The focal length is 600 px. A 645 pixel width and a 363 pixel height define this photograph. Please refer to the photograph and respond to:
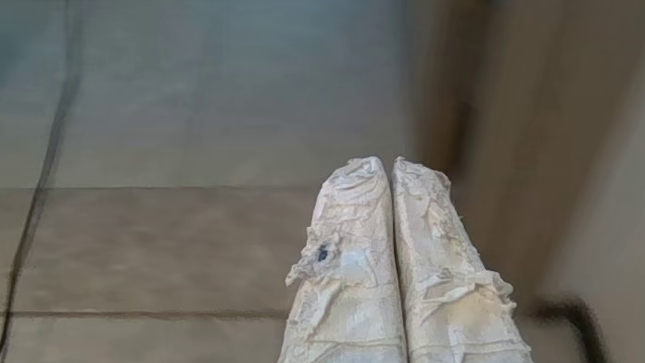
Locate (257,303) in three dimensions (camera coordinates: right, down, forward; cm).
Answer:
(-9.8, 18.2, 88.8)

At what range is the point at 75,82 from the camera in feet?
4.215

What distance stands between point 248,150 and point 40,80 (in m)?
0.509

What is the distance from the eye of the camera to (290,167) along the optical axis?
1113 mm

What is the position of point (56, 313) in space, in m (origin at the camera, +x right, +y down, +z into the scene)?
(-0.397, 0.198, 0.888)

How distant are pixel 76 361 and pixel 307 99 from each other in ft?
2.204

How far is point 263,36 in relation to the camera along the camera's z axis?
4.609ft

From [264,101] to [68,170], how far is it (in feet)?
1.317

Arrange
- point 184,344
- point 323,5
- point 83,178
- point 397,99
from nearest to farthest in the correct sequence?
1. point 184,344
2. point 83,178
3. point 397,99
4. point 323,5

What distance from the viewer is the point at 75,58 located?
1343mm

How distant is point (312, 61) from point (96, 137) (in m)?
0.484

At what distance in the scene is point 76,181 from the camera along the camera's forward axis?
108.6cm

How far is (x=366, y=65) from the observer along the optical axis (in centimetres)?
133.4

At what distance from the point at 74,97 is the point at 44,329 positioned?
0.551 metres

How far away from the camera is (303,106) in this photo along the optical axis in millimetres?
1236

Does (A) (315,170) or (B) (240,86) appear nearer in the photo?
(A) (315,170)

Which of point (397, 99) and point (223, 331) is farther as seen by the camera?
point (397, 99)

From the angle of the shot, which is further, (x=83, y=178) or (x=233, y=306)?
(x=83, y=178)

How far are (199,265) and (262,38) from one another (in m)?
0.653

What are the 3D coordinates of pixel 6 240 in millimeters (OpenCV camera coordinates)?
(-520, 97, 985)

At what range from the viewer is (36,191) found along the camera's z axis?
3.494ft

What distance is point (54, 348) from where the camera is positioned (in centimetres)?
85.3

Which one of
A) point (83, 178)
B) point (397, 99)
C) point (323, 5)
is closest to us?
point (83, 178)
